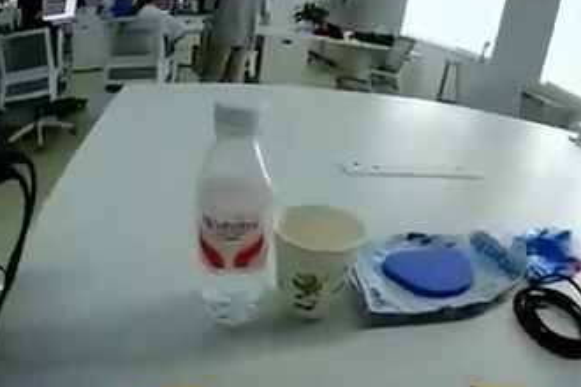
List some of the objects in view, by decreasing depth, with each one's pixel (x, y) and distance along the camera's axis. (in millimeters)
1. green potted plant: [312, 14]; 3380 mm
2. gray office chair: [536, 104]; 2266 mm
3. gray office chair: [136, 44]; 2100 mm
4. blue oval object: [433, 273]; 383 mm
5. wet wipes package: [409, 277]; 370 mm
6. paper cup: [317, 247]; 318 mm
7. clear plastic water bottle: [235, 189]; 228 mm

